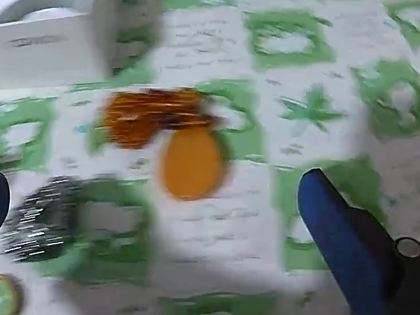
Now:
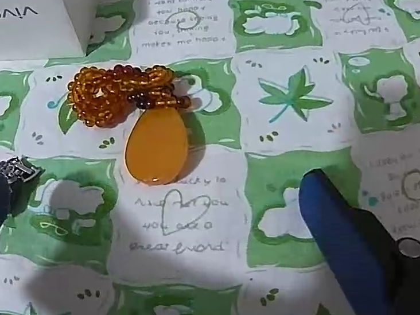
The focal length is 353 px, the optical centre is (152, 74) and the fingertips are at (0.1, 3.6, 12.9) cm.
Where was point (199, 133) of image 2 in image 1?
[227, 150]
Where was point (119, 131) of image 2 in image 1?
[151, 152]
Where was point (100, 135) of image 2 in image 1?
[132, 157]
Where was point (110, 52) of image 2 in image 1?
[134, 76]
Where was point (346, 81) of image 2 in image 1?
[360, 94]
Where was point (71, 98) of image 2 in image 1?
[100, 122]
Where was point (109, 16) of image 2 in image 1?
[129, 41]
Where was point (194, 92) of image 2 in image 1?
[219, 112]
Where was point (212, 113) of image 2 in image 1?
[238, 131]
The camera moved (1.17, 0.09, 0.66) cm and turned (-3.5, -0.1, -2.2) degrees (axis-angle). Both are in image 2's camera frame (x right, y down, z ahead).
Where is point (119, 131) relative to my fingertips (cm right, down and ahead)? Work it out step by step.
Match in image 1: (151, 152)
Lens distortion: small
With the camera's turn undone = (151, 152) rotated by (3.5, 0.1, 2.2) degrees = (149, 130)
Disparity in x = 149 - 119 = 30 px
Pixels from centre = 149 - 152 = -3 px
Depth = (focal length * move right - pixels from centre * move ahead) / disparity = (353 * 1.17 - (-3) * 0.66) / 30 = (413.01 - (-1.98)) / 30 = 414.99 / 30 = 13.8 cm
Right of the camera = (x - centre x) * depth / focal length = (119 - 152) * 13.8 / 353 = -1.3 cm
Down from the camera = (y - centre y) * depth / focal length = (131 - 74) * 13.8 / 353 = 2.2 cm
From the fingertips = (right, down, depth) - fingertips = (-1.3, 2.2, 13.8) - (0.1, 3.6, 12.9) = (-1.4, -1.4, 0.9) cm
Between the fingers? maybe
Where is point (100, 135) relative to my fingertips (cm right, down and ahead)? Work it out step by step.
Match in image 1: (132, 157)
Lens distortion: small
With the camera's turn undone = (132, 157) rotated by (3.5, 0.1, 2.2) degrees = (130, 134)
Disparity in x = 130 - 100 = 30 px
Pixels from centre = 130 - 152 = -22 px
Depth = (focal length * move right - pixels from centre * move ahead) / disparity = (353 * 1.17 - (-22) * 0.66) / 30 = (413.01 - (-14.52)) / 30 = 427.53 / 30 = 14.3 cm
Right of the camera = (x - centre x) * depth / focal length = (100 - 152) * 14.3 / 353 = -2.1 cm
Down from the camera = (y - centre y) * depth / focal length = (135 - 74) * 14.3 / 353 = 2.5 cm
From the fingertips = (right, down, depth) - fingertips = (-2.1, 2.5, 14.3) - (0.1, 3.6, 12.9) = (-2.2, -1.1, 1.4) cm
Between the fingers? no
